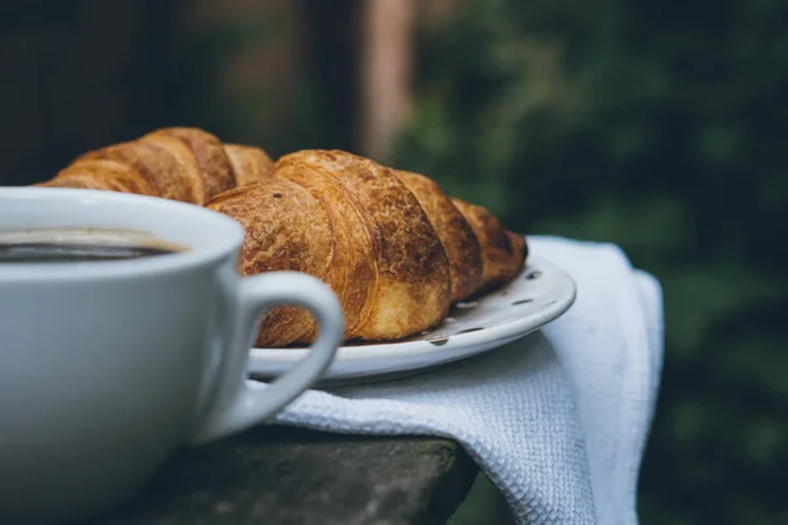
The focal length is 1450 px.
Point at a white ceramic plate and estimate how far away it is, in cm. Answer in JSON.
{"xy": [449, 337], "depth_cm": 48.0}
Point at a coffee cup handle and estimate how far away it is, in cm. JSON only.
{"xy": [290, 383], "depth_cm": 40.6}
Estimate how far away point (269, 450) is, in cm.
43.3
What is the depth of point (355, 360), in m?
0.460
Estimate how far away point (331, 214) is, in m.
0.517
